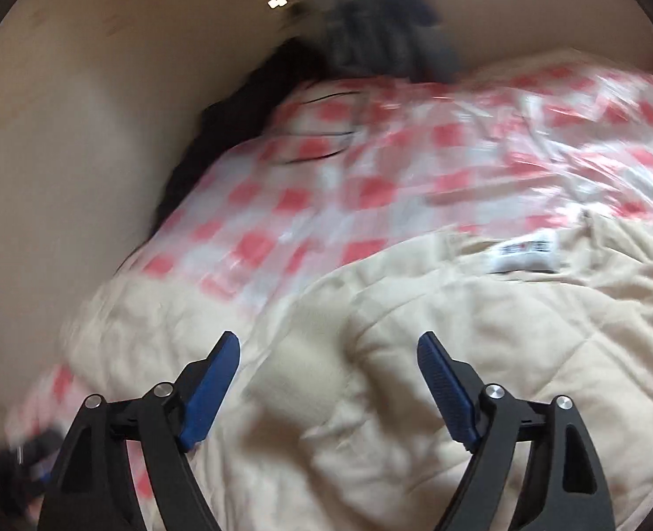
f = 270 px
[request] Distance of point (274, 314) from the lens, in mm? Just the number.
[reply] 251
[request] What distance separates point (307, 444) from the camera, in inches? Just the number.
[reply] 5.4
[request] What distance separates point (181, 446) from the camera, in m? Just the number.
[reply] 0.052
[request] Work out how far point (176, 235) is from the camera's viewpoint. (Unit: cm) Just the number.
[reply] 41.3
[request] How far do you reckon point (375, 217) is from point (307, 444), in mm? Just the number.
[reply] 231
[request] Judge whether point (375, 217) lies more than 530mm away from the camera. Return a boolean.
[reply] False
